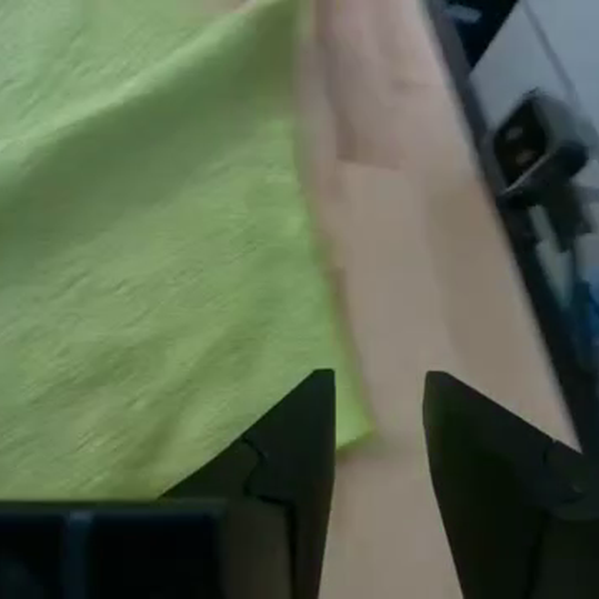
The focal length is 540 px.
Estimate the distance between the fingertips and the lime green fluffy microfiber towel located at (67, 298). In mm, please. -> Roughly 139 mm
